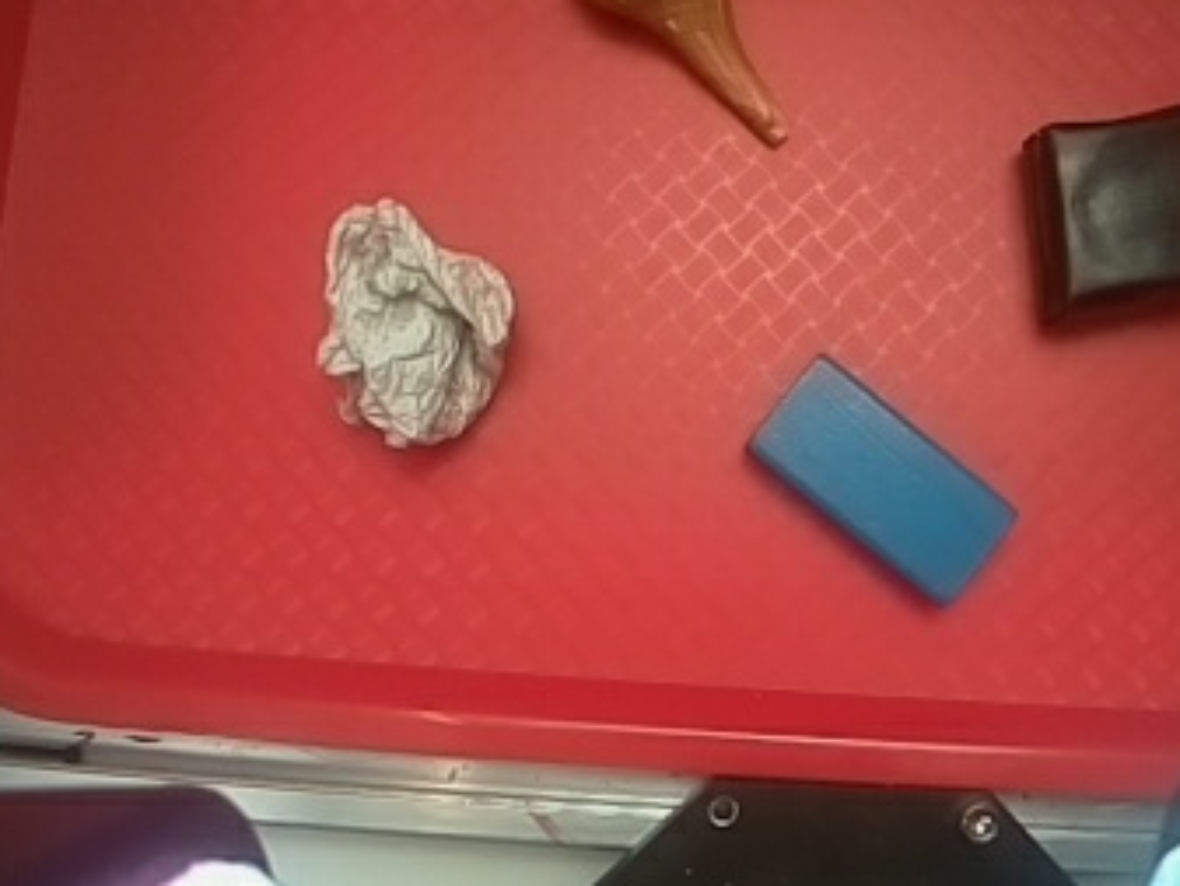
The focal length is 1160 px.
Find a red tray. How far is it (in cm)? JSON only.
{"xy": [43, 593], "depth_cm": 29.4}
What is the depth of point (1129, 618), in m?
0.284
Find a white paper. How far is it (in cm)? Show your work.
Location: (418, 320)
Edges: (408, 447), (424, 227)
Size in pixels = sqrt((424 - 408)^2 + (447 - 227)^2) = 221 px
Actual size: about 5.0 cm
Distance = focal length * actual size / size in pixels = 1160 * 5.0 / 221 = 26.2 cm
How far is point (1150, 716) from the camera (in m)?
0.280
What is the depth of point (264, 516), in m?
0.294
